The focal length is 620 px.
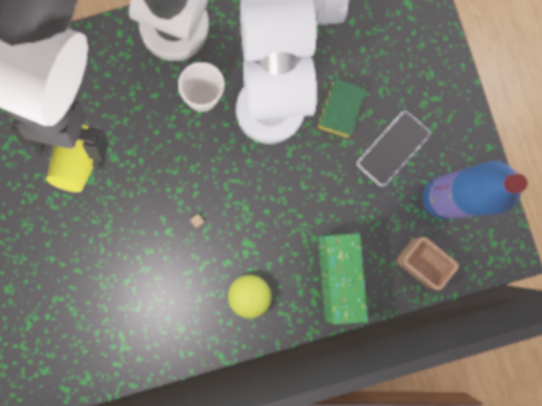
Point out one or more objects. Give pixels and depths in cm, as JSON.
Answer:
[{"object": "sponge", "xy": [342, 108], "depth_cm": 127.4}, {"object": "cup", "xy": [201, 85], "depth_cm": 127.5}, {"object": "tray", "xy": [426, 263], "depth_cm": 129.3}, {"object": "phone", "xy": [392, 148], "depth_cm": 129.7}]

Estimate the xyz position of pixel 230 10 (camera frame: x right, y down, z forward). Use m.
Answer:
(-0.086, -0.405, 1.295)

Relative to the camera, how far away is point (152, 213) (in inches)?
49.32

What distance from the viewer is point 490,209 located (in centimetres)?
106.5

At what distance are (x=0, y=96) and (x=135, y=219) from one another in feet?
2.096

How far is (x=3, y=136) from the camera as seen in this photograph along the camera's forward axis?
1.235m

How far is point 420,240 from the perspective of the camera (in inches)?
49.26

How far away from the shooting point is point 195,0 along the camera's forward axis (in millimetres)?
1095

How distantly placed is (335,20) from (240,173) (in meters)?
0.350

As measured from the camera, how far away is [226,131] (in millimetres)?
1277

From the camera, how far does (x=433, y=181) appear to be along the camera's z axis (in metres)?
1.280

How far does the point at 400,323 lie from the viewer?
4.674ft

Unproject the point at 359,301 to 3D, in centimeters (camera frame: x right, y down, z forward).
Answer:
(16.2, 18.4, 118.9)
